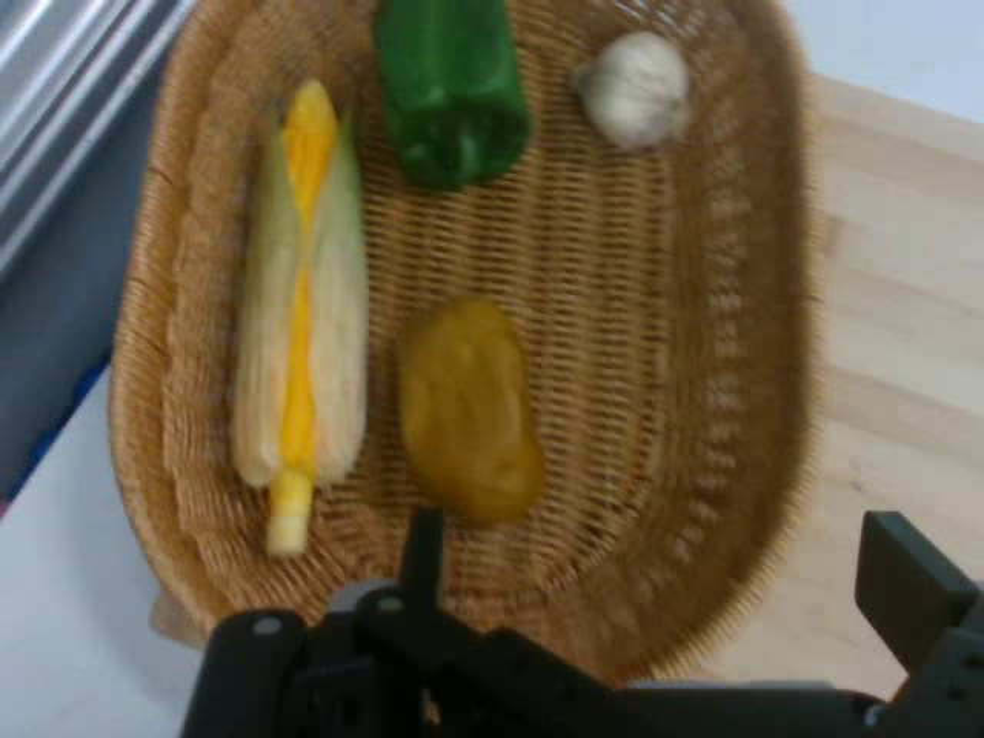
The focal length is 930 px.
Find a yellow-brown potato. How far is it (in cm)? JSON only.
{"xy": [469, 406], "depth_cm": 36.1}
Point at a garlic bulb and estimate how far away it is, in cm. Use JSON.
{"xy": [634, 86], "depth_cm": 40.2}
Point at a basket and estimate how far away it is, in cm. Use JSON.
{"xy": [754, 277], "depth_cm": 38.1}
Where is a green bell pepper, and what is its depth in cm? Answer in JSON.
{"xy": [449, 85], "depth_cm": 38.4}
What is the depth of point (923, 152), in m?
0.446
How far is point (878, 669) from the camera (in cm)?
38.3
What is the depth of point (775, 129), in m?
0.379
